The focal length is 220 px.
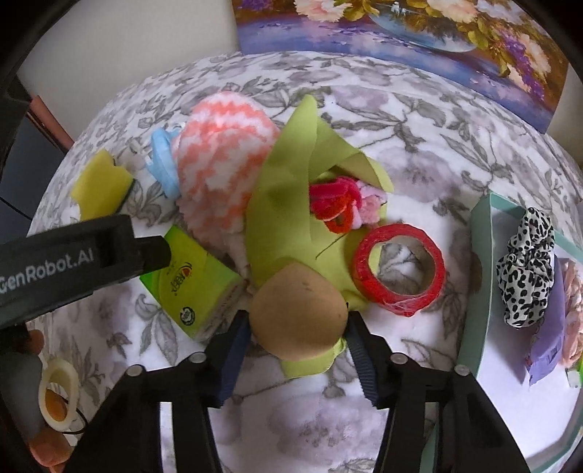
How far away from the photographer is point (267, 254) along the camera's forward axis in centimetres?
12.3

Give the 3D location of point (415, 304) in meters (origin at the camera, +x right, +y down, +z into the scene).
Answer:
(0.066, 0.027, 0.109)

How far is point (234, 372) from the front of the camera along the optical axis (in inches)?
3.25

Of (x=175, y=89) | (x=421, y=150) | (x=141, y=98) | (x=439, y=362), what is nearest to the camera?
(x=439, y=362)

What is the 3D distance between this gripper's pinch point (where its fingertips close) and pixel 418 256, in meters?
0.088

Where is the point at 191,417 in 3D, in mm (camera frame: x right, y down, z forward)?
(-30, 47, 47)

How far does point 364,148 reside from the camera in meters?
0.166

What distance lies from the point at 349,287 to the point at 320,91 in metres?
0.196

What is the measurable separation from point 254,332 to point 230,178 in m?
0.080

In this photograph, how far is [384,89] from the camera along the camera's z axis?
0.195m

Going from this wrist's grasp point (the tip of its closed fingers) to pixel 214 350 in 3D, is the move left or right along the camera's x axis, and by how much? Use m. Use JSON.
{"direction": "left", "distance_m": 0.034}

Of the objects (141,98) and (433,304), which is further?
(141,98)

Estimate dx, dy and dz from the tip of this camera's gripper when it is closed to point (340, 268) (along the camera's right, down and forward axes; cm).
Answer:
(2.6, -2.9, 0.3)

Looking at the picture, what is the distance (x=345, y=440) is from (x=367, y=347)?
0.078 meters

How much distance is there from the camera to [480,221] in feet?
0.377

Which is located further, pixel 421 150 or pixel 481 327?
pixel 421 150

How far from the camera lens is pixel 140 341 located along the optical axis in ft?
0.443

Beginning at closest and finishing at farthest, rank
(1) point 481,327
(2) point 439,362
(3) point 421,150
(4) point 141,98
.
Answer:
(1) point 481,327 < (2) point 439,362 < (3) point 421,150 < (4) point 141,98

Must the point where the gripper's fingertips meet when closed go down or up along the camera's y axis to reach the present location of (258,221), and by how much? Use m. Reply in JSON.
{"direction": "up", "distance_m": 0.055}

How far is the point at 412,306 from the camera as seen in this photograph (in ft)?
0.357

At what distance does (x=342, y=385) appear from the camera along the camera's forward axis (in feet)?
0.374

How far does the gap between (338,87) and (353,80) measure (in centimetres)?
5.5

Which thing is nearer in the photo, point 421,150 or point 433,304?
point 433,304

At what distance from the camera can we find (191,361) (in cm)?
7.2

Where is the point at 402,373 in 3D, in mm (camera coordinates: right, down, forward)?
(38, 42, 65)

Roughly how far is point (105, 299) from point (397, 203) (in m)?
0.265

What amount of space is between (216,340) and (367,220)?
0.353 ft
